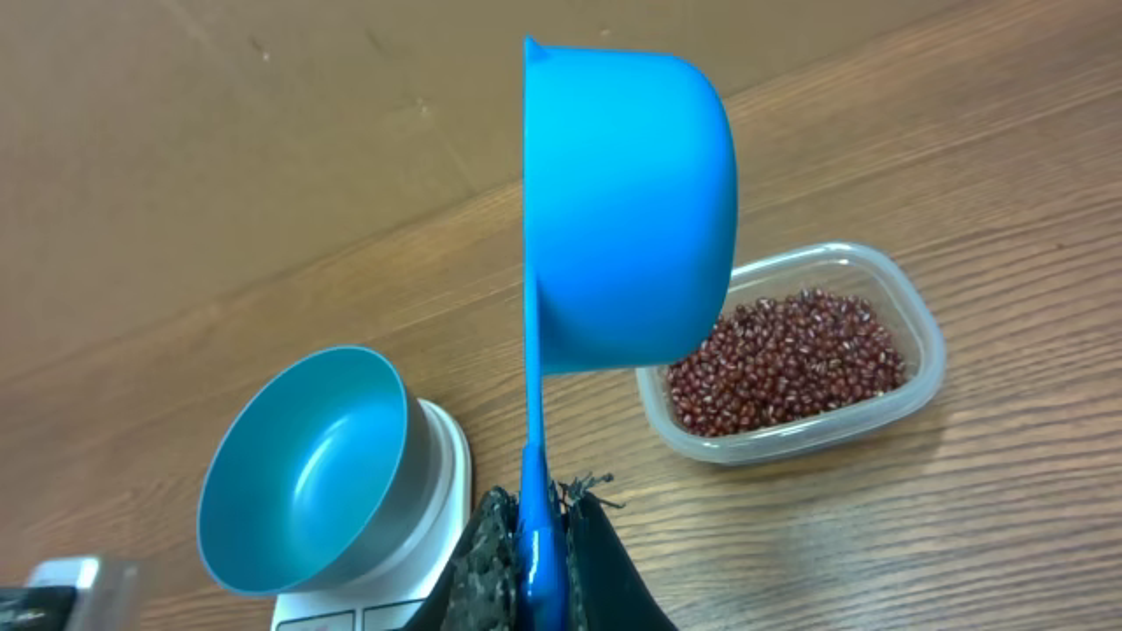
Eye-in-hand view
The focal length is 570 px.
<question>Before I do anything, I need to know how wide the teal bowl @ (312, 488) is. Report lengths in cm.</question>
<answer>16.6 cm</answer>
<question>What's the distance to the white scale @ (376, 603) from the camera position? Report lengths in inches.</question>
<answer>15.0 in</answer>
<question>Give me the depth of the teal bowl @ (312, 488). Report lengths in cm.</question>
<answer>43.6 cm</answer>
